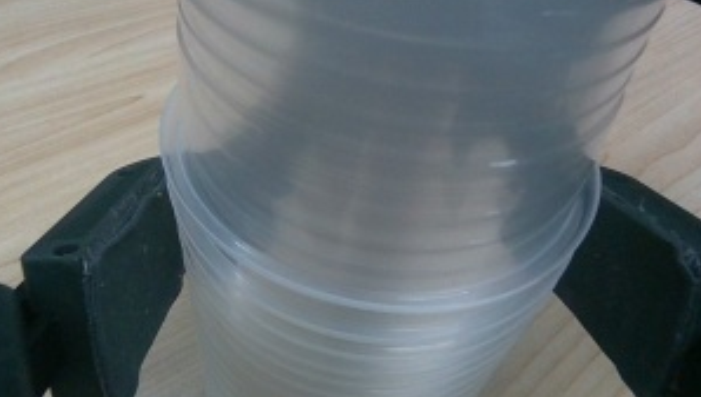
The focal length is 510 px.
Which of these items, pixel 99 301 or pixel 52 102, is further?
pixel 52 102

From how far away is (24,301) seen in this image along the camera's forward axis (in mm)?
65

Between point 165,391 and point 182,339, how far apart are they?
0.017 m

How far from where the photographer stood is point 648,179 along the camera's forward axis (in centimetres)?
24.2

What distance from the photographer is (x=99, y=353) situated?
0.068 m

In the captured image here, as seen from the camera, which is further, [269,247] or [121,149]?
[121,149]

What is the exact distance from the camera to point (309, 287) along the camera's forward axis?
2.84 inches

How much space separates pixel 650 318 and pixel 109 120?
21.9 centimetres

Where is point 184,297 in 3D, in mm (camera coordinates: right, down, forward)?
(-56, 33, 170)

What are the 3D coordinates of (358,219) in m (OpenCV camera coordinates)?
(0.001, 0.003, 0.068)

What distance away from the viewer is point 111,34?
0.899 ft

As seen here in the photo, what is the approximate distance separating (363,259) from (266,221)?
14mm

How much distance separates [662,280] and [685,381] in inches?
0.60

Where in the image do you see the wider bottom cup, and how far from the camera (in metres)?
(372, 362), 0.078 metres

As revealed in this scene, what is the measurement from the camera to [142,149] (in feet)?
0.706

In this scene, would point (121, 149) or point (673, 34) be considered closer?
point (121, 149)

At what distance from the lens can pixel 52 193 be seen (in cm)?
19.2

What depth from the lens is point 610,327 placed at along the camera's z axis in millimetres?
92
